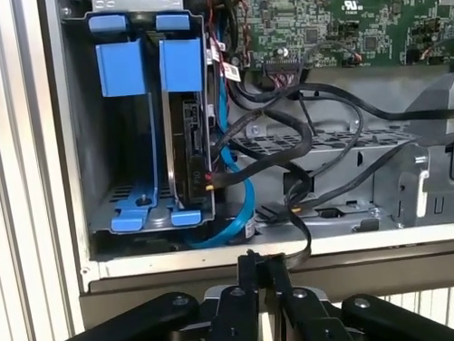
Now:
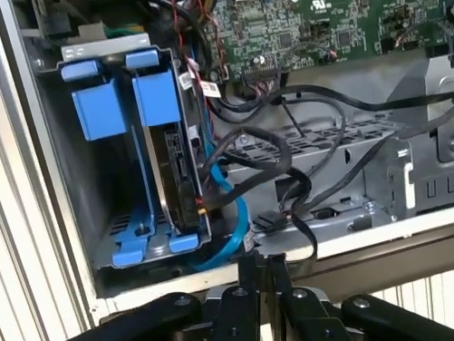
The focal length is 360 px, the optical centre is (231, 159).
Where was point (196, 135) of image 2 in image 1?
[211, 114]
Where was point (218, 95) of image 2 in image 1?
[238, 79]
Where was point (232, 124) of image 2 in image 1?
[247, 111]
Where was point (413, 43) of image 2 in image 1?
[439, 58]
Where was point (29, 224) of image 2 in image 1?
[27, 184]
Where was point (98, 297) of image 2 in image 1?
[91, 259]
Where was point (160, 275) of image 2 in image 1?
[157, 247]
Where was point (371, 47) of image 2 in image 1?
[396, 56]
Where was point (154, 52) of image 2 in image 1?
[186, 16]
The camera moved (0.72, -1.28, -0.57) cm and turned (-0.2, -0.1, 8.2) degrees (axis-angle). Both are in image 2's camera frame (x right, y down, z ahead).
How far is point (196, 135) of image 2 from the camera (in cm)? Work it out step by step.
In image 1: (211, 114)
Lens distortion: small
Without the rotation = (211, 114) rotated by (0.2, 0.1, -8.2) degrees = (205, 116)
Shift in y = 116 - 135 = -19 px
Pixels from centre = 116 - 159 = -43 px
Depth = (focal length · move down - pixels from centre · move ahead) / shift = (360 · (-1.28) - (-43) · (-0.57)) / (-19) = (-460.8 - 24.51) / (-19) = -485.31 / (-19) = 25.5 cm
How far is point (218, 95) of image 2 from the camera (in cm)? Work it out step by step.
In image 1: (238, 79)
Lens distortion: small
Without the rotation = (238, 79) rotated by (0.2, 0.1, -8.2) degrees = (227, 77)
Shift in y = 77 - 95 = -18 px
Pixels from centre = 77 - 159 = -82 px
Depth = (focal length · move down - pixels from centre · move ahead) / shift = (360 · (-1.28) - (-82) · (-0.57)) / (-18) = (-460.8 - 46.74) / (-18) = -507.54 / (-18) = 28.2 cm
